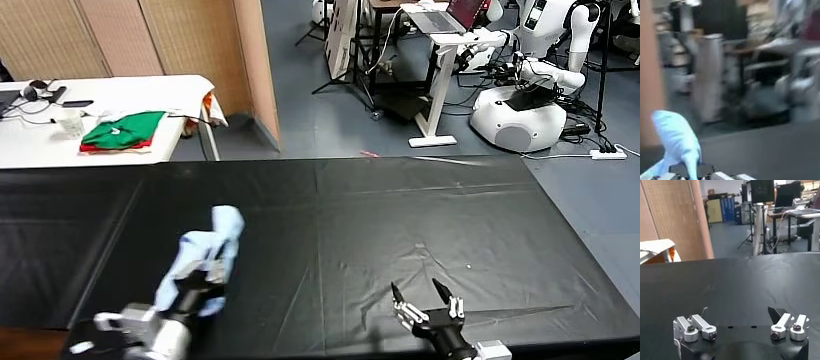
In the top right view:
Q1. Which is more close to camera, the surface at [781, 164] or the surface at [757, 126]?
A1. The surface at [781, 164] is closest.

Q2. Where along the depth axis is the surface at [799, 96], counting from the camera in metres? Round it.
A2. Depth: 3.1m.

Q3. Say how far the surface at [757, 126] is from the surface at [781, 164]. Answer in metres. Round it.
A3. Approximately 2.1m.

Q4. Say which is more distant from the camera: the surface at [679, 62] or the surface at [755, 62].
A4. The surface at [679, 62] sits farther back.

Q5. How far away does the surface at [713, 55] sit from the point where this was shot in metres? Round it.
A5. Its depth is about 2.6m.

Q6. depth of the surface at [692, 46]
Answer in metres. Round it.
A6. Its depth is about 3.6m.

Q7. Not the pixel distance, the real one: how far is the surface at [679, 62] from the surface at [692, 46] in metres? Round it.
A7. Close to 2.3m.

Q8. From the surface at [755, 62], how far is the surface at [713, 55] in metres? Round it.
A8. I'd say 1.7m.

